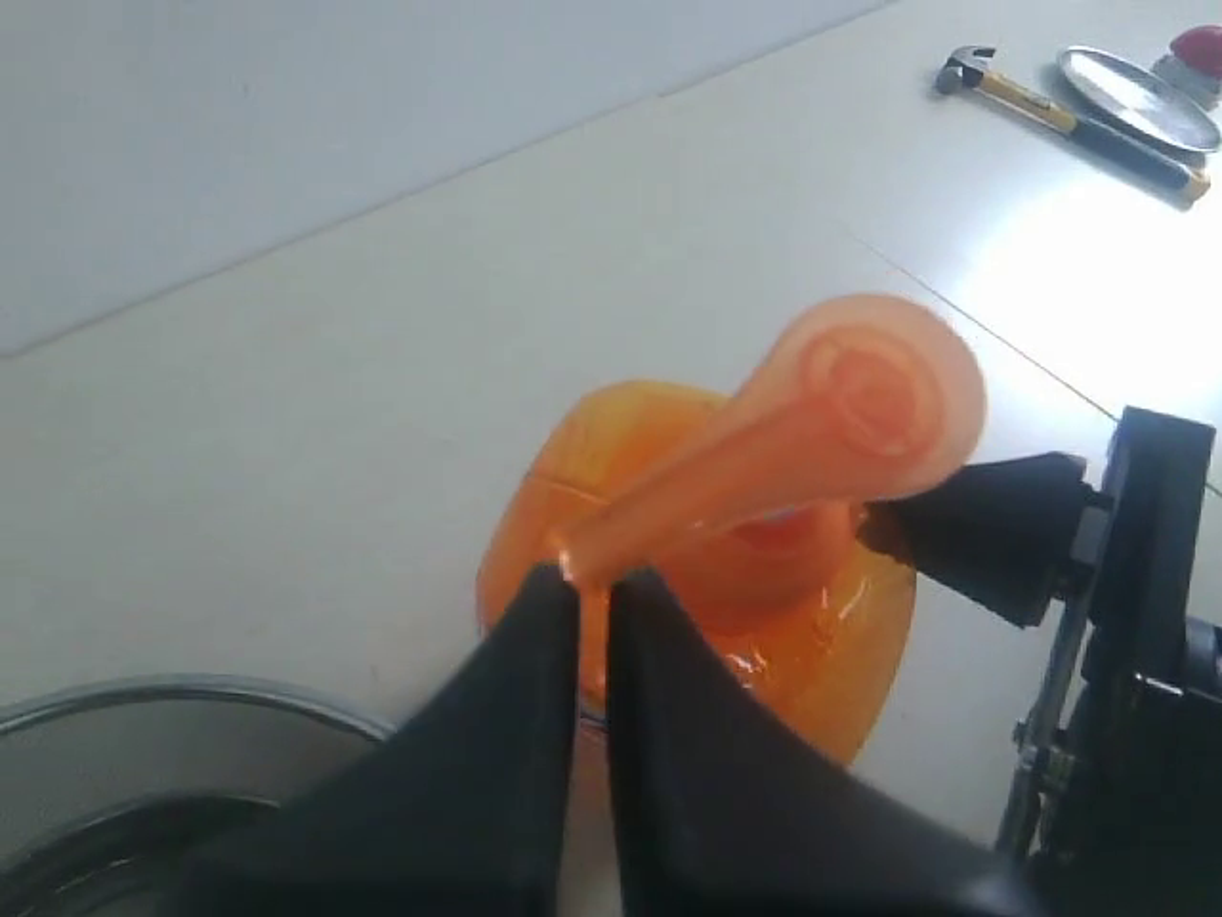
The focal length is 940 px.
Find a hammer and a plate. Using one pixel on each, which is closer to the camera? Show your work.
Hammer: at (965, 67), depth: about 86.2 cm
Plate: at (1114, 85), depth: about 95.6 cm
Depths: 86.2 < 95.6
Closer to the camera: hammer
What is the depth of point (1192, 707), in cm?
15.9
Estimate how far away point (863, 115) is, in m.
0.80
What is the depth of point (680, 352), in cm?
53.9
